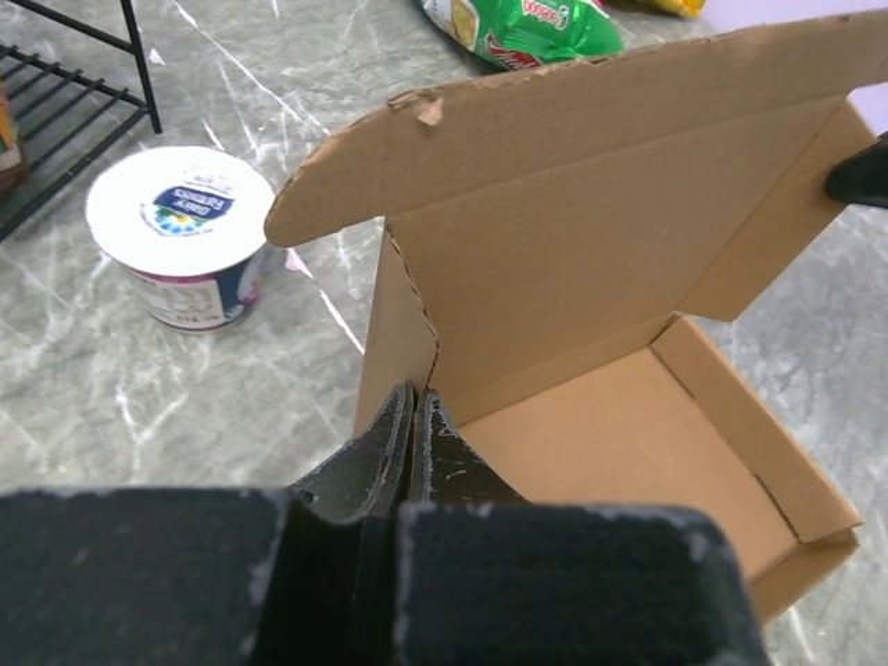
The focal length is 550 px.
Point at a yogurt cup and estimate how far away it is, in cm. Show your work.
Position in the image: (176, 214)
Endpoints: (88, 224), (264, 248)
Apparent size = sqrt((264 - 88)^2 + (248 - 224)^2) = 178 px
True size: about 6.7 cm
Depth = focal length * true size / apparent size = 550 * 6.7 / 178 = 20.7 cm
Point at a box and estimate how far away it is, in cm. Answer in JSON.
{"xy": [572, 204], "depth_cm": 15.7}
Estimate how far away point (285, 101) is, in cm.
37.3
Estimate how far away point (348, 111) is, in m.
0.39
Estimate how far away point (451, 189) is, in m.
0.12
